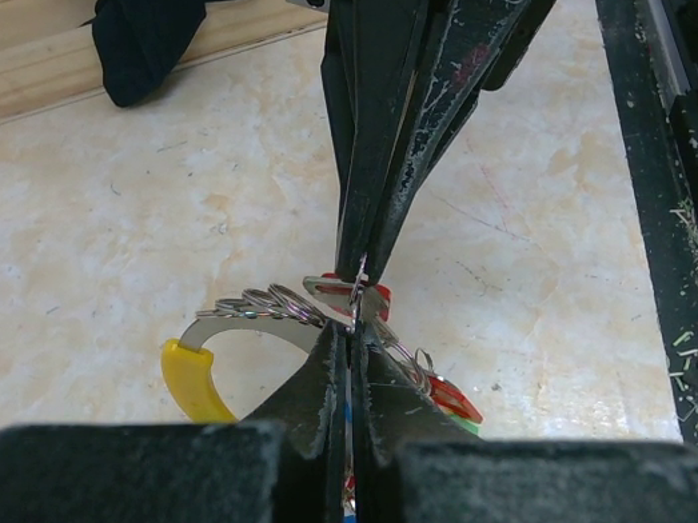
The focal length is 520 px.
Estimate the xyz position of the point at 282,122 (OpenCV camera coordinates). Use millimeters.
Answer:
(-52, -109, 409)

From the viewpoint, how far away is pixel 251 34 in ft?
1.520

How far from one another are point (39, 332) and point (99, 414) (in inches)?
3.03

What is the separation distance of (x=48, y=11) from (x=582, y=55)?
53.3cm

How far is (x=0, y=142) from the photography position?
0.439 meters

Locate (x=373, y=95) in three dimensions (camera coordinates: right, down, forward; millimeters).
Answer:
(6, -39, 123)

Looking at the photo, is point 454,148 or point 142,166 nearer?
point 454,148

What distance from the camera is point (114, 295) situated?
33.2 centimetres

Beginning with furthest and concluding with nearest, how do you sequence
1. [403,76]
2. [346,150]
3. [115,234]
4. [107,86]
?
[107,86] → [115,234] → [346,150] → [403,76]

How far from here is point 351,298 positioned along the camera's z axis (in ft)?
0.515

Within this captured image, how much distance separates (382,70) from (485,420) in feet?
0.641

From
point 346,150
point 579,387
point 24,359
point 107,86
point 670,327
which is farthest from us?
point 107,86

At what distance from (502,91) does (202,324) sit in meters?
0.324

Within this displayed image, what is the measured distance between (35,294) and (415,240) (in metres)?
0.251

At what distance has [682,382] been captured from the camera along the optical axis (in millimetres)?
273

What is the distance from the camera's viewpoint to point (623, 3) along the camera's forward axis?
1.557 feet

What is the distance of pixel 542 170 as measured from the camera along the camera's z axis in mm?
349

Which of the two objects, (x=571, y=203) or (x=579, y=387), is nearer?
(x=579, y=387)

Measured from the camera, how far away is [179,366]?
6.92 inches

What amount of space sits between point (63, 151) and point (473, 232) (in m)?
0.332

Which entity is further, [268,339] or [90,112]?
[90,112]

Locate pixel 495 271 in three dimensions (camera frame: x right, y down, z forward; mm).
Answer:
(87, 6, 308)

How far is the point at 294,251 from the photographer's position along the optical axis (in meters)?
0.335
